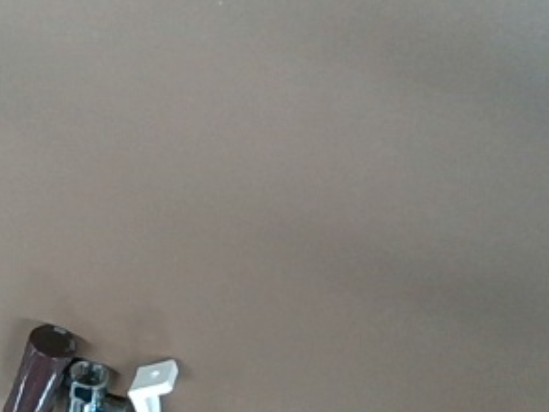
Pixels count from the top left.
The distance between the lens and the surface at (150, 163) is 38.5 centimetres.
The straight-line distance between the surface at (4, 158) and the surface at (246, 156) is 13.1 centimetres.
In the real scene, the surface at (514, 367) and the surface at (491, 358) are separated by 1.5 centimetres, point to point.
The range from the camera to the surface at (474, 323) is 42.3 centimetres.
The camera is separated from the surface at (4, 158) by 38.3 centimetres.
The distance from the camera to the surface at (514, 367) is 43.5 centimetres.
